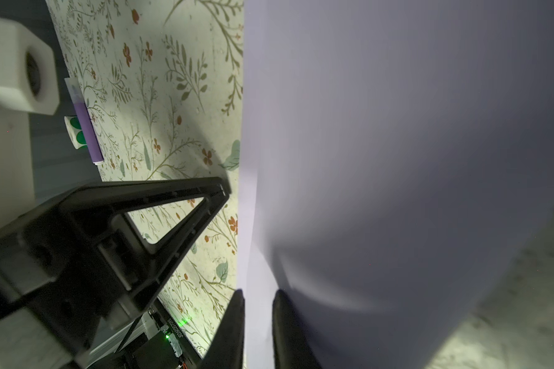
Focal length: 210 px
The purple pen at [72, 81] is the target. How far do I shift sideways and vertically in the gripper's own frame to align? 303 mm left and 74 mm up.
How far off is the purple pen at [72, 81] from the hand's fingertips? Roughly 431 mm.
